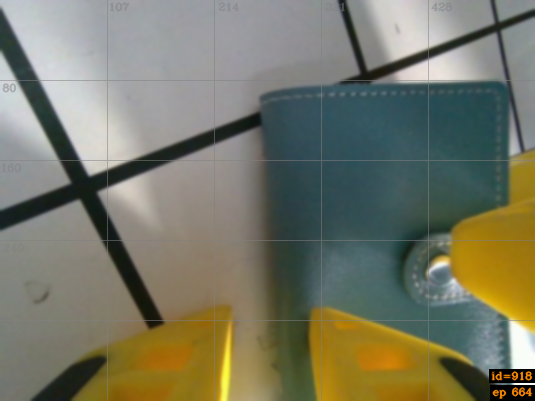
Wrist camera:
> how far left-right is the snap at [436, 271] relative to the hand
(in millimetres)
Right by 49 millimetres.
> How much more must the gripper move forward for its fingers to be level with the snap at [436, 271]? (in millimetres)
10 millimetres.
